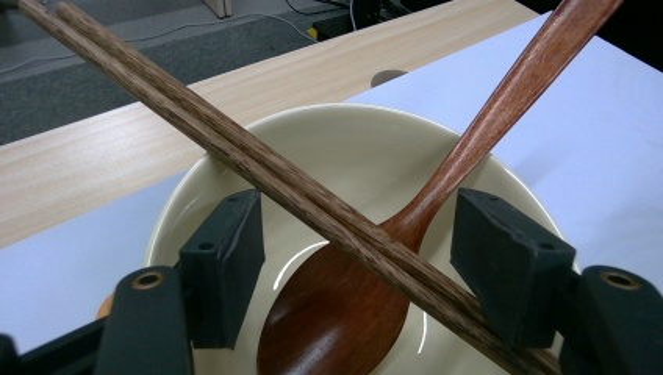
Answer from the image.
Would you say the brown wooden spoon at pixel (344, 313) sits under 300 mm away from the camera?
Yes.
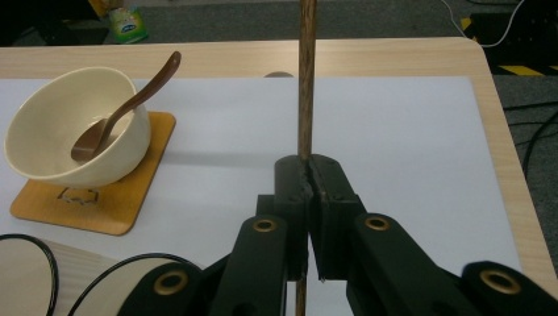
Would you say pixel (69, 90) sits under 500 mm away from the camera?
Yes.
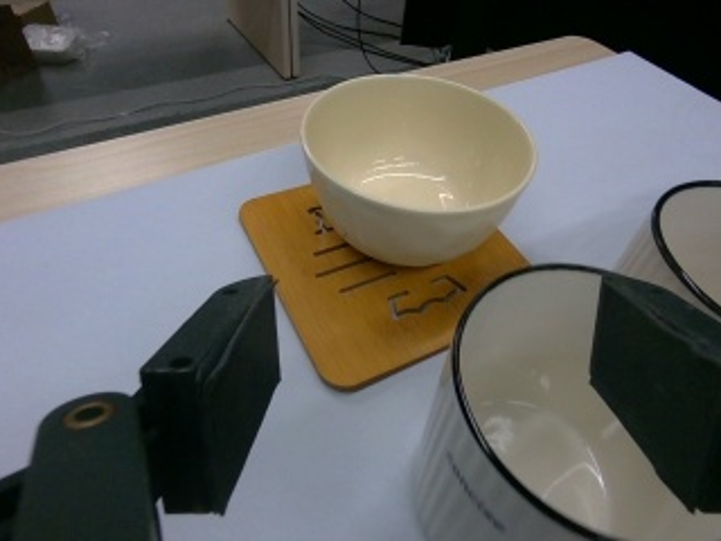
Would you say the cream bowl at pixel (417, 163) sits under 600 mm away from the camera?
Yes.
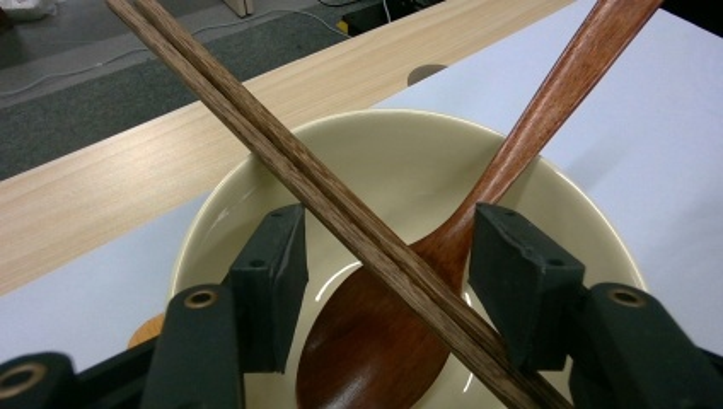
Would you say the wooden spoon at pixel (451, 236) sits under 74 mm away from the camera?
No.
